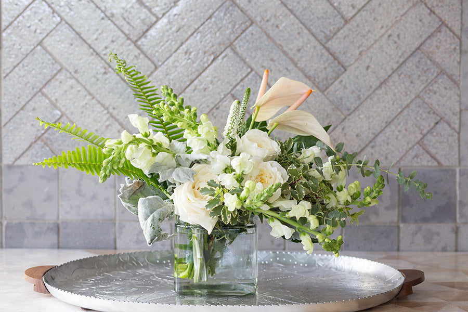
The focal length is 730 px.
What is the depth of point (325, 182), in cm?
97.1
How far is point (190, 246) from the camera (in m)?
0.957
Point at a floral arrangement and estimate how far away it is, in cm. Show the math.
Pixel: (231, 165)
Endpoints: (38, 118), (431, 196)
Span in pixels = √((431 - 38)² + (196 - 118)²) = 401 px
Physical span ≈ 51.1 cm
Distance = focal length × physical span / span in pixels = 730 × 51.1 / 401 = 93.0 cm
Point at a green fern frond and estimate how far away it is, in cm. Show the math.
Pixel: (90, 163)
Endpoints: (33, 164), (142, 171)
Span in pixels = √((142 - 33)² + (171 - 164)²) = 109 px
Physical span ≈ 14.3 cm
Distance = focal length × physical span / span in pixels = 730 × 14.3 / 109 = 95.8 cm
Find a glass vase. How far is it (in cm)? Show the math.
Pixel: (215, 260)
Endpoints: (174, 258), (256, 261)
Span in pixels = √((256 - 174)² + (261 - 258)²) = 82 px
Physical span ≈ 10.5 cm
Distance = focal length × physical span / span in pixels = 730 × 10.5 / 82 = 93.5 cm
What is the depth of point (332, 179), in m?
0.974
